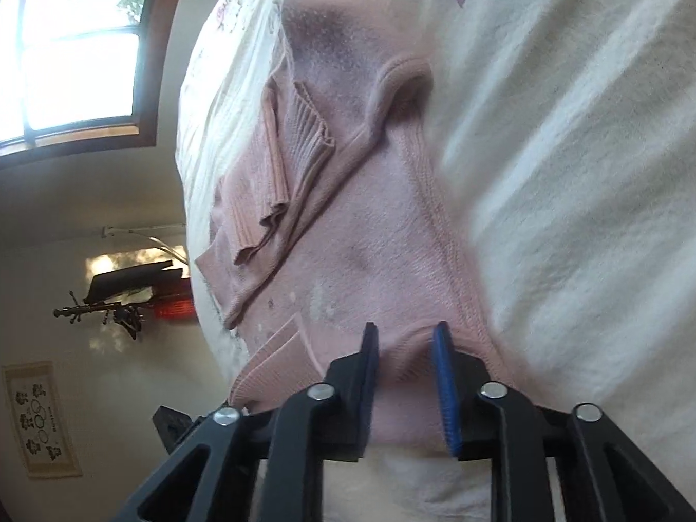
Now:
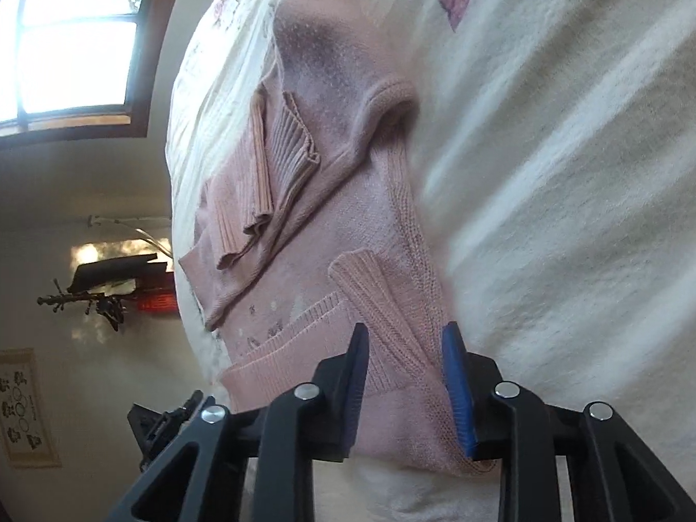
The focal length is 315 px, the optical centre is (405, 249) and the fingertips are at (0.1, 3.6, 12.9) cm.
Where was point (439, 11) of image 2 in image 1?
out of view
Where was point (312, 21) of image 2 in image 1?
[320, 8]
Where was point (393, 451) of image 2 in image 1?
[420, 435]
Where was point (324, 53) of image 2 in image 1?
[334, 38]
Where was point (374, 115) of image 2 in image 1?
[389, 92]
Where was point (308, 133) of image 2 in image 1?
[322, 119]
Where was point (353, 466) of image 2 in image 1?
[377, 457]
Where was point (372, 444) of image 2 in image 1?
[398, 430]
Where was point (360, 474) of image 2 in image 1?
[386, 465]
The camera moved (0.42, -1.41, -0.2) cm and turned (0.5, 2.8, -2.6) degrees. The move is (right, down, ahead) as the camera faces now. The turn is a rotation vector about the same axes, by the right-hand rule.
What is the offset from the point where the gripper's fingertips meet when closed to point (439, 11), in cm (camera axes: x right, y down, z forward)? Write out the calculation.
Match in image 1: out of view, so can't triangulate
Estimated depth ≈ 13.5 cm
Right of the camera ≈ 1.9 cm
Down from the camera ≈ -13.0 cm
Offset = (right, down, depth) - fingertips = (1.9, -13.0, 13.5) - (0.1, 3.6, 12.9) = (1.8, -16.6, 0.6) cm
Between the fingers? no
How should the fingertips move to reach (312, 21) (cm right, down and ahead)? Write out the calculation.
Match in image 1: (320, 8)
Lens distortion: too large to triangulate
Estimated depth ≈ 16.8 cm
Right of the camera ≈ -6.4 cm
Down from the camera ≈ -15.7 cm
Offset = (right, down, depth) - fingertips = (-6.4, -15.7, 16.8) - (0.1, 3.6, 12.9) = (-6.5, -19.3, 3.9) cm
Between the fingers? no
